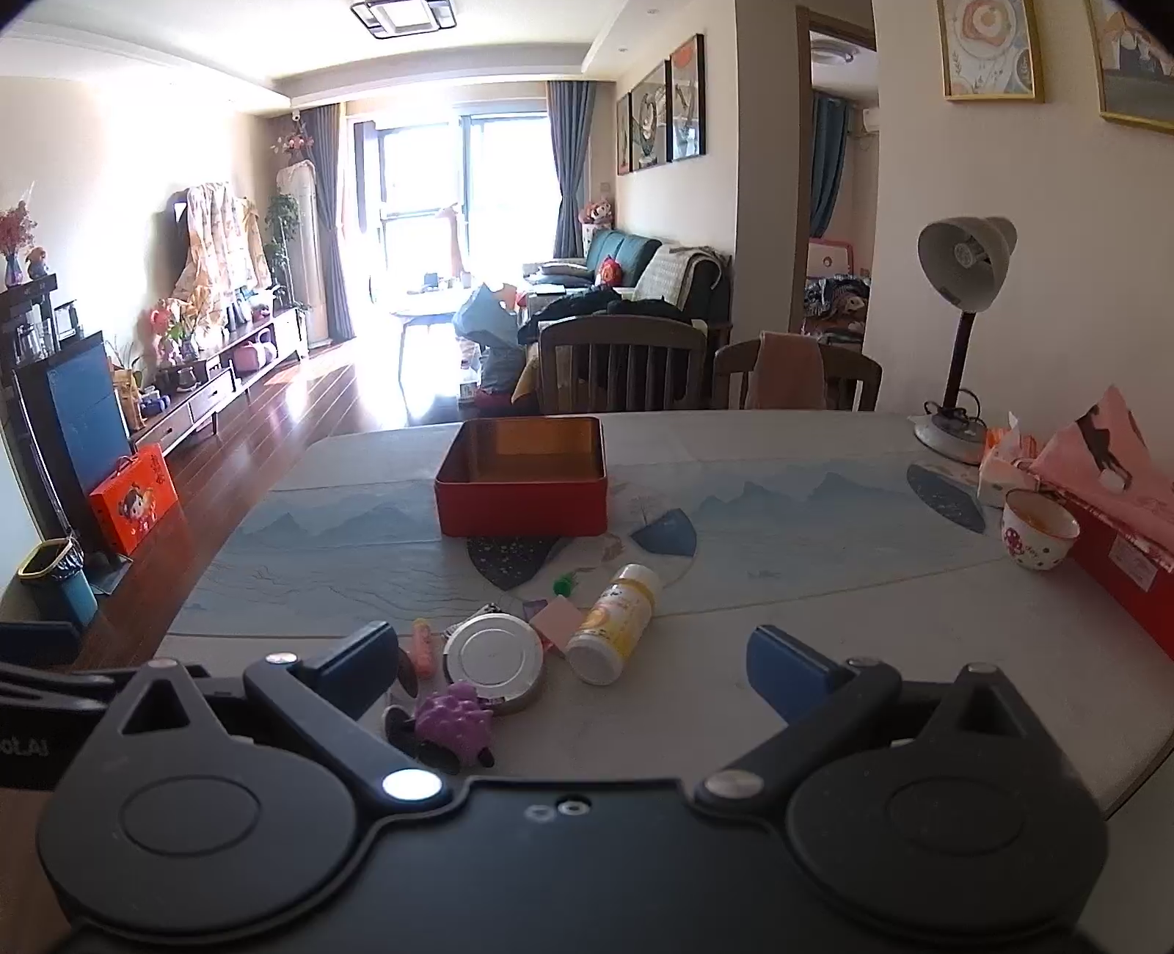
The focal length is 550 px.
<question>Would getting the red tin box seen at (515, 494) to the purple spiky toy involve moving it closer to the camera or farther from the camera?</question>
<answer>closer</answer>
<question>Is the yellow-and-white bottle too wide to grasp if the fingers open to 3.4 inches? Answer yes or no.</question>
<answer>no</answer>
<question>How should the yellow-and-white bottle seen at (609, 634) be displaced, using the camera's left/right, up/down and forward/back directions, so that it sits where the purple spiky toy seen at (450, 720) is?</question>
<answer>left by 4.0 inches, down by 1.6 inches, back by 2.8 inches</answer>
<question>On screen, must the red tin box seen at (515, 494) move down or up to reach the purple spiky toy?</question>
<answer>down</answer>
